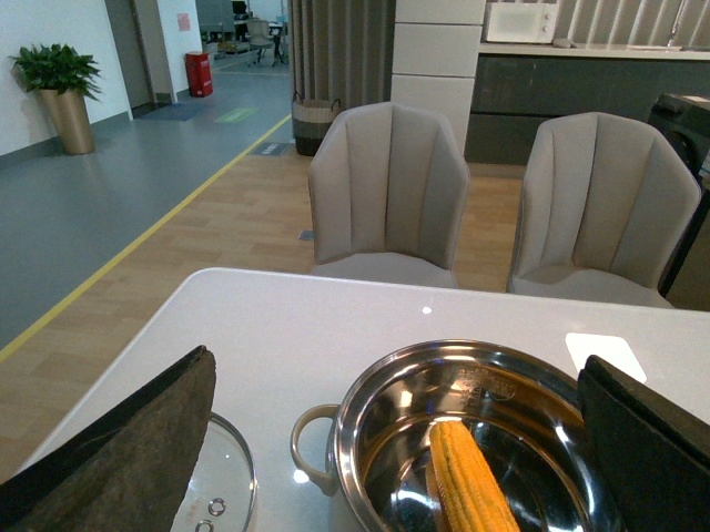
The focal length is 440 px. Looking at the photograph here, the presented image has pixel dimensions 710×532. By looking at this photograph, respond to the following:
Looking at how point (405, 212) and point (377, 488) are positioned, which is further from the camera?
point (405, 212)

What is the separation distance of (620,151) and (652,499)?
4.472 feet

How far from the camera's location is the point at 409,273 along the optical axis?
138.7 cm

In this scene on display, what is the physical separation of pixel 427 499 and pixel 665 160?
1.184 meters

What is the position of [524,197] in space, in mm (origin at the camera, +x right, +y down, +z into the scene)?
(487, -213, 1264)

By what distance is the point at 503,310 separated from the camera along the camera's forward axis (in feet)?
2.427

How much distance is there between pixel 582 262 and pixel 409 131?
2.247 ft

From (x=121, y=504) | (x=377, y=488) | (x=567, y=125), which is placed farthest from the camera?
(x=567, y=125)

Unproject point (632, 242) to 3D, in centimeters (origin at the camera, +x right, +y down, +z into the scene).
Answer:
(81.8, -8.8, 128.7)

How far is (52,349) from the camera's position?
1.751 metres

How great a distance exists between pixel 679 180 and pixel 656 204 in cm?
8.1

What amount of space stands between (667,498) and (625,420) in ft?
0.045

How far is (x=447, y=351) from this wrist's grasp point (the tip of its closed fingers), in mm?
343

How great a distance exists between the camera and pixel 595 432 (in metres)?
0.093

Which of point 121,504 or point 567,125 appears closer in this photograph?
point 121,504

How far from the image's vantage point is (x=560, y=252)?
53.95 inches

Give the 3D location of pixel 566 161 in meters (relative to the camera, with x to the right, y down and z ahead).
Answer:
(0.597, -0.312, 1.238)

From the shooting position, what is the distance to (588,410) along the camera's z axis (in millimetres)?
96

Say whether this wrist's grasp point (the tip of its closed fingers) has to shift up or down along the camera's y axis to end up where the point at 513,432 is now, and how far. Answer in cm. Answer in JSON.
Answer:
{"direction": "down", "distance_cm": 13.6}

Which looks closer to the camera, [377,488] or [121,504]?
[121,504]

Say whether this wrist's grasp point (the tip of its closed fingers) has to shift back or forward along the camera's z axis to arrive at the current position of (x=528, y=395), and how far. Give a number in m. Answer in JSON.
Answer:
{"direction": "forward", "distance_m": 0.312}

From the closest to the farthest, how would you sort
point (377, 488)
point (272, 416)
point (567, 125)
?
point (377, 488)
point (272, 416)
point (567, 125)

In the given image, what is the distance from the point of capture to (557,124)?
1.207m

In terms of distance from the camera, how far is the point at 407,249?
147.8 cm

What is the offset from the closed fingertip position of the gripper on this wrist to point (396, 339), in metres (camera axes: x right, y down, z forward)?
(0.056, 0.082, 0.574)

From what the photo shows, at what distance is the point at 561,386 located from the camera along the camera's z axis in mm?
396
